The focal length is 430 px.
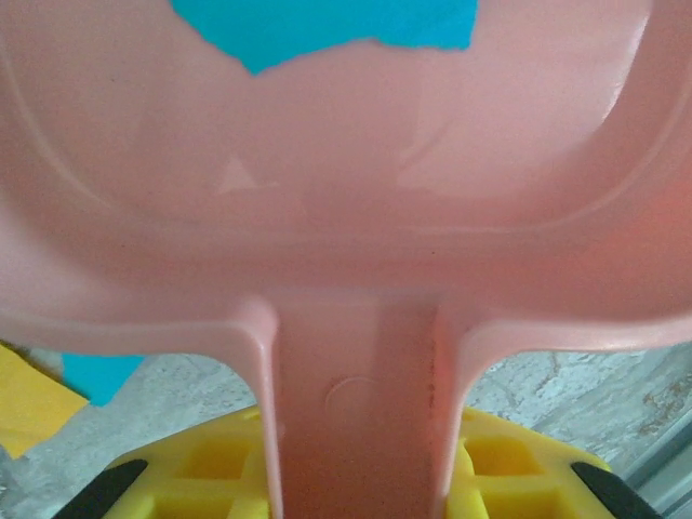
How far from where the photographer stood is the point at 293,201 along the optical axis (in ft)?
0.268

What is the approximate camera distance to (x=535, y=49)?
0.252 ft

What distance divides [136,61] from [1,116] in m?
0.025

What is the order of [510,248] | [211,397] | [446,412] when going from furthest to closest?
[211,397]
[510,248]
[446,412]

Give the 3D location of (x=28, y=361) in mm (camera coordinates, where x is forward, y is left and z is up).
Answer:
(140, 108, -34)

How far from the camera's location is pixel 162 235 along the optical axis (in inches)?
3.09

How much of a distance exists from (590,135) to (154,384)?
0.151 metres

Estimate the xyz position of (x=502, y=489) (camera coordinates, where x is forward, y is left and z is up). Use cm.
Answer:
(5.8, -2.1, -3.2)

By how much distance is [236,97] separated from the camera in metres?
0.078

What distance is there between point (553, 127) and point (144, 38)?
7.7cm

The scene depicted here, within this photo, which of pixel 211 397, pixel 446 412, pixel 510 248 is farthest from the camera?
pixel 211 397

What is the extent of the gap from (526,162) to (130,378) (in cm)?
14.3

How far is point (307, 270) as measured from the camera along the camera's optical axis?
69mm

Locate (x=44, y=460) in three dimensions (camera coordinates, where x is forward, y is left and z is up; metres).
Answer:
(0.168, 0.122, -0.080)

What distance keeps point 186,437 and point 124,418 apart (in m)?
0.112

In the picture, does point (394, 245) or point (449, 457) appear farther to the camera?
point (394, 245)

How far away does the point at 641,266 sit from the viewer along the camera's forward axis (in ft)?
0.208

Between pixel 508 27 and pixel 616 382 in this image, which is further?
pixel 616 382

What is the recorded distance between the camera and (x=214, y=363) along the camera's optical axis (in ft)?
0.479

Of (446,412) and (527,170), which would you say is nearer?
(446,412)

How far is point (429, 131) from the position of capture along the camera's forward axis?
0.080 m

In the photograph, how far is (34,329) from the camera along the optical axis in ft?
0.157

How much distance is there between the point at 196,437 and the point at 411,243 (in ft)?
0.162
